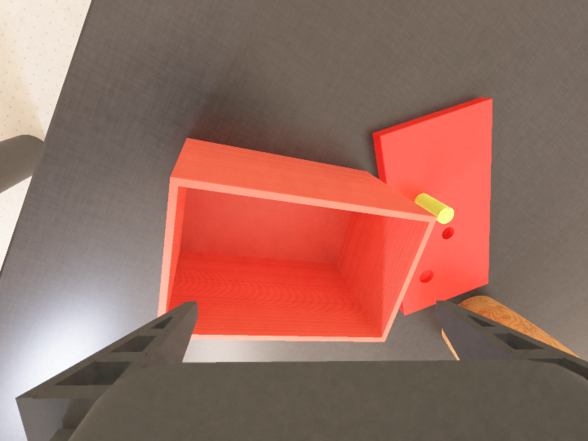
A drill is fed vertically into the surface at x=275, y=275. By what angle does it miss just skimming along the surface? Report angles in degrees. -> 0 degrees
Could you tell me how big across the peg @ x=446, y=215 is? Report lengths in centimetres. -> 1 cm
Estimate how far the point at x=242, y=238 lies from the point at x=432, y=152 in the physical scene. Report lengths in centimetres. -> 15 cm
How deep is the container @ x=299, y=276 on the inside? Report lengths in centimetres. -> 8 cm
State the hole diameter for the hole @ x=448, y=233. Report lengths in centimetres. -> 1 cm
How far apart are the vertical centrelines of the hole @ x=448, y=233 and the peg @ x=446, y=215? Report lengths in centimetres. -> 4 cm
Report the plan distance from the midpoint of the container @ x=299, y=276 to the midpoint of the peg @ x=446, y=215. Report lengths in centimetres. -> 11 cm
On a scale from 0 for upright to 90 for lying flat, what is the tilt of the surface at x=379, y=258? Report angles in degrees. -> 0 degrees
